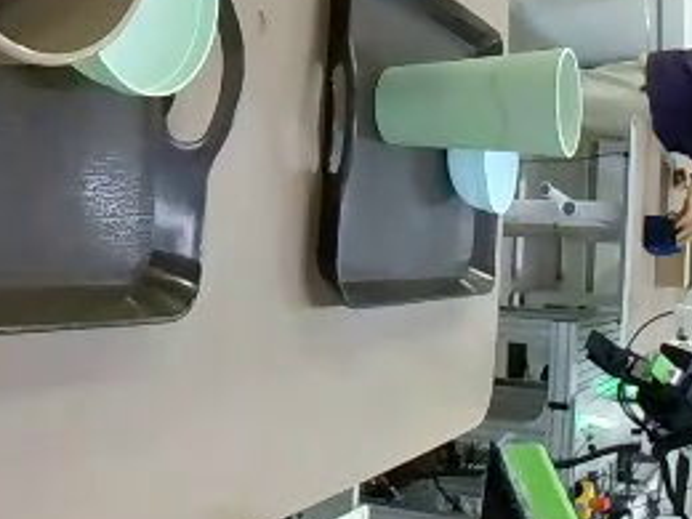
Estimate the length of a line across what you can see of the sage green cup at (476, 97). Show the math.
Physical size ~ 7.0 cm
Opposite edges: (476, 59), (476, 147)
Size in pixels = 147 - 59 = 88 px
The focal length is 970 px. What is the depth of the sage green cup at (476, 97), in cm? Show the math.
Depth = focal length * physical size / size in pixels = 970 * 7.0 / 88 = 77.2 cm
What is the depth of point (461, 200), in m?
0.998
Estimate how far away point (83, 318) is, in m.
0.465
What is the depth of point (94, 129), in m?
0.498
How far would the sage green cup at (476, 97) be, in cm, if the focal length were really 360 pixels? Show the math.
Depth = focal length * physical size / size in pixels = 360 * 7.0 / 88 = 28.6 cm
